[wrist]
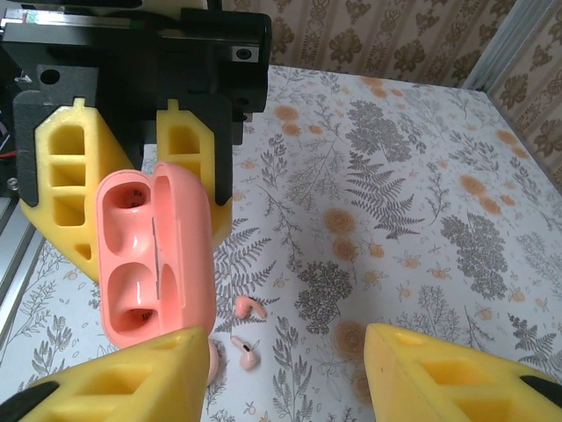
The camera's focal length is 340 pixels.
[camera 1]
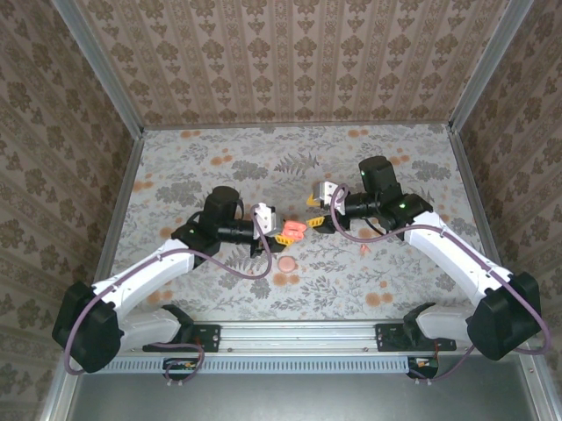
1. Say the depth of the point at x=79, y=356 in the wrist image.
11.3 inches
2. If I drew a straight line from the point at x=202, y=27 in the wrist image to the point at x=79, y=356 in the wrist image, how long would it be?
11.3 inches
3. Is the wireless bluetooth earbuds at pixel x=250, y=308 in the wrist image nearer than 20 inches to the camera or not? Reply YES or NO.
YES
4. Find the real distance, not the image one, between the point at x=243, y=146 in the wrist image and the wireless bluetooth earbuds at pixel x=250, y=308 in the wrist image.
9.3 inches
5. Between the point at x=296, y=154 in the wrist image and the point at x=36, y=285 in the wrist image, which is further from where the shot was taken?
The point at x=296, y=154 in the wrist image
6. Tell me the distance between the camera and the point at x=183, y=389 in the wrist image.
2.9 inches
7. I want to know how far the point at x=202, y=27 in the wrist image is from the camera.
5.0 inches
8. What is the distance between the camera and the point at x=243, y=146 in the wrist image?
18.9 inches
